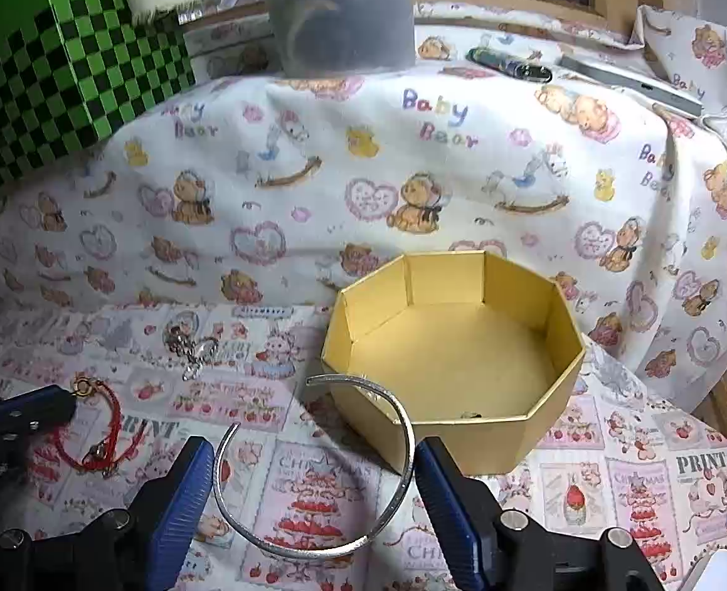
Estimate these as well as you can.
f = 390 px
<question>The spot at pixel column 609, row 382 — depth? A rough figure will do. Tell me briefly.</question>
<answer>The spot at pixel column 609, row 382 sits 20 centimetres from the camera.</answer>
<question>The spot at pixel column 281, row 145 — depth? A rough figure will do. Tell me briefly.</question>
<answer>The spot at pixel column 281, row 145 sits 19 centimetres from the camera.</answer>
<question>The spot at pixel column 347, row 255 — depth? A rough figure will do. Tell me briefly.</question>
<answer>The spot at pixel column 347, row 255 sits 23 centimetres from the camera.</answer>
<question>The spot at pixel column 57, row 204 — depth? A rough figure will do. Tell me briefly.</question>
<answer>The spot at pixel column 57, row 204 sits 21 centimetres from the camera.</answer>
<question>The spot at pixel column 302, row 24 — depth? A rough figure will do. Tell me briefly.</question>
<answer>The spot at pixel column 302, row 24 sits 16 centimetres from the camera.</answer>
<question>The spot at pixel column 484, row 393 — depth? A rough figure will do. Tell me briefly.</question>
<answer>The spot at pixel column 484, row 393 sits 19 centimetres from the camera.</answer>
